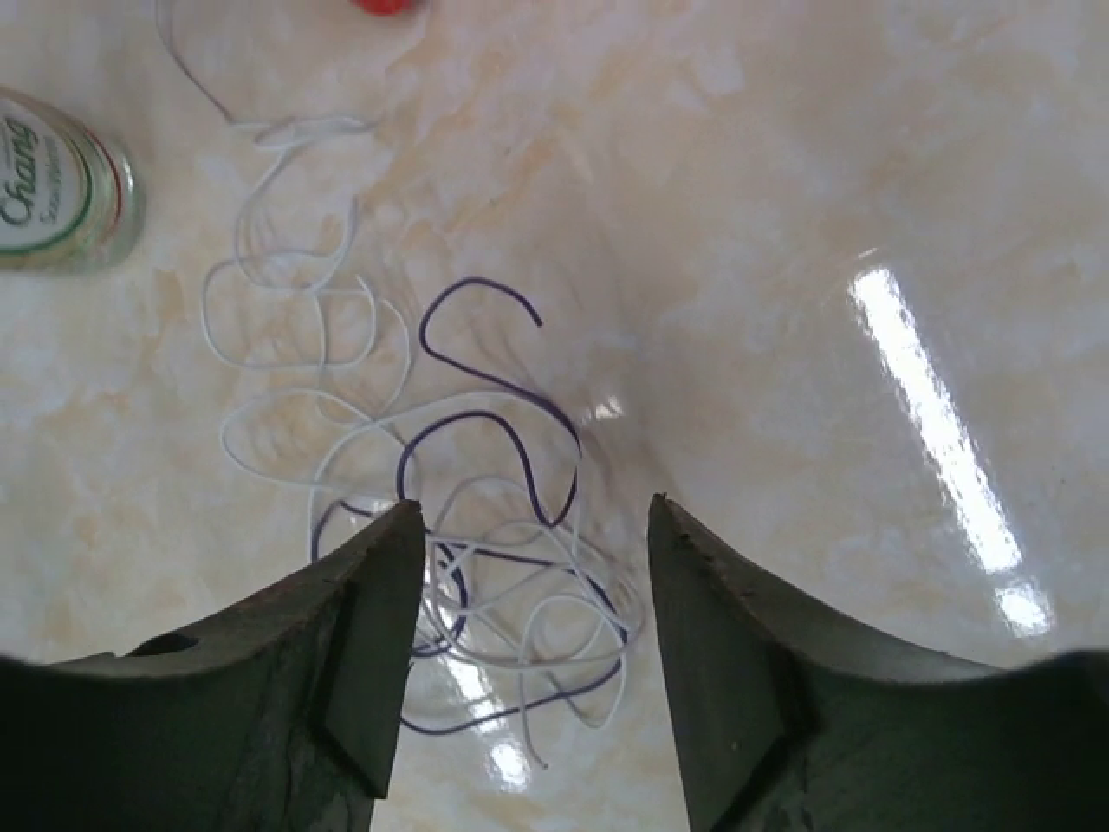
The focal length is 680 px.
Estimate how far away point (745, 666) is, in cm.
8.0
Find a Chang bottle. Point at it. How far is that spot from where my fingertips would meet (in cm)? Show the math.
Where the fingertips would meet: pixel (537, 514), depth ≈ 14.9 cm
Chang bottle: pixel (71, 198), depth ≈ 23.2 cm
Ahead = object depth − fingertip depth = 23.2 − 14.9 = 8.3 cm
Right of the fingertips ≈ -16.3 cm
Down from the fingertips ≈ -9.8 cm
Distance = √(ahead² + right² + down²) = √(8.3² + (-16.3)² + (-9.8)²) = 20.8 cm
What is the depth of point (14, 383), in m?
0.295
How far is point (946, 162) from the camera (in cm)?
19.1
